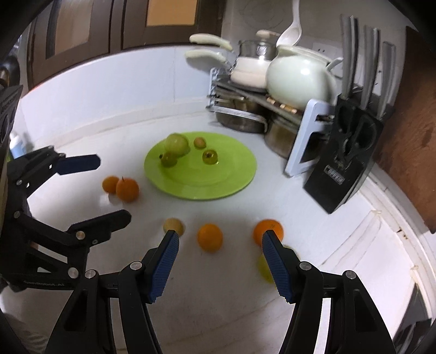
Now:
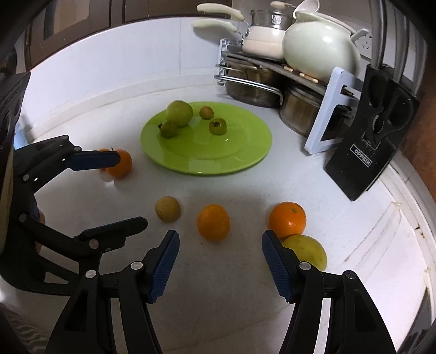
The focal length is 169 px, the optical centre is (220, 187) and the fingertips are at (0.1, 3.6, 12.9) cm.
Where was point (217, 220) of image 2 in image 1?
[213, 235]
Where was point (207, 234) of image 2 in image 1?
[205, 246]
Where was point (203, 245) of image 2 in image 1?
[202, 255]
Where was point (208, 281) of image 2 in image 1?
[205, 286]
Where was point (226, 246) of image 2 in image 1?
[220, 256]
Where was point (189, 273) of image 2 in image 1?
[189, 279]
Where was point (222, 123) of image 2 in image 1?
[213, 154]
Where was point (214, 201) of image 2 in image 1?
[209, 221]
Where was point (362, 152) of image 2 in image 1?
[336, 172]
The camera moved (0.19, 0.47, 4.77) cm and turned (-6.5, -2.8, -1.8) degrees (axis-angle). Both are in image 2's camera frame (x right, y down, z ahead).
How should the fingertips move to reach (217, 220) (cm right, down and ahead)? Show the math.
Same point in image 1: (213, 235)
Lens distortion: small
Corrected for the turn = (213, 235) rotated by (6.5, 2.8, 1.8) degrees = (220, 215)
Disparity in y = 215 - 220 = -5 px, too small to triangulate
Depth by eye: about 15.2 cm
Right of the camera = (x - centre x) * depth / focal length = (217 - 220) * 15.2 / 169 = -0.3 cm
Down from the camera = (y - centre y) * depth / focal length = (220 - 187) * 15.2 / 169 = 3.0 cm
Offset = (right, down, depth) - fingertips = (-0.3, 3.0, 15.2) - (0.1, 3.6, 12.9) = (-0.4, -0.6, 2.3) cm
Between the fingers? no
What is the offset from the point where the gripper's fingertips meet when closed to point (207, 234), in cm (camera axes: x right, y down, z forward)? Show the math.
Same point in image 1: (205, 246)
Lens distortion: small
Corrected for the turn = (205, 246) rotated by (6.5, 2.8, 1.8) degrees = (212, 225)
Disparity in y = 225 - 234 = -9 px, too small to triangulate
Depth by eye: about 15.0 cm
Right of the camera: about -1.2 cm
Down from the camera: about 4.4 cm
Offset = (right, down, depth) - fingertips = (-1.2, 4.4, 15.0) - (0.1, 3.6, 12.9) = (-1.3, 0.8, 2.1) cm
Between the fingers? no
